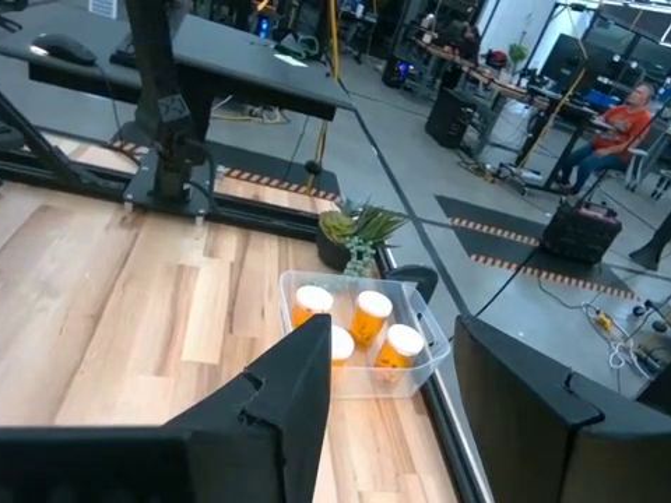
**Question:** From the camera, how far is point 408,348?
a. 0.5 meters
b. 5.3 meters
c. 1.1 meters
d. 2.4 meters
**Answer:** a.

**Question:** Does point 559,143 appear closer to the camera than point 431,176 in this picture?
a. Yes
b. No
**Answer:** b.

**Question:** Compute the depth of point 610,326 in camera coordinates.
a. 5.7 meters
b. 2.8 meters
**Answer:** b.

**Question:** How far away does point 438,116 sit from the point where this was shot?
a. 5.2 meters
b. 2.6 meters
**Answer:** a.

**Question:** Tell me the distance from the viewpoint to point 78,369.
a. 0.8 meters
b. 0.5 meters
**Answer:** b.

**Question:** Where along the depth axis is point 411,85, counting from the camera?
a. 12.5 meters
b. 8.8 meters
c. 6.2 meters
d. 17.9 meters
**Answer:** c.

